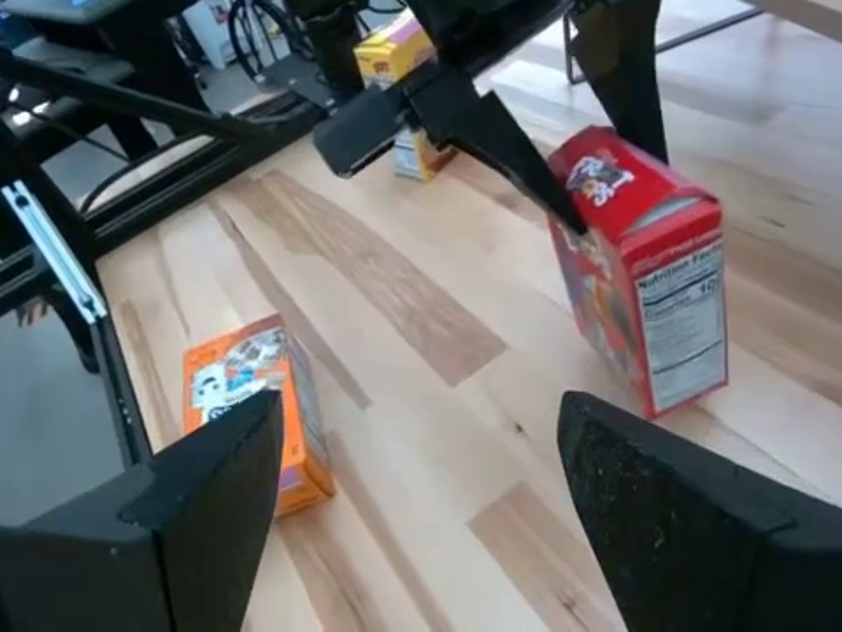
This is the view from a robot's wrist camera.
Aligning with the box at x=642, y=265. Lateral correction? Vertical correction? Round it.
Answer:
9 cm to the right and 0 cm up should do it.
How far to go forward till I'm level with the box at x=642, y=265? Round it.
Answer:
It's 11 cm.
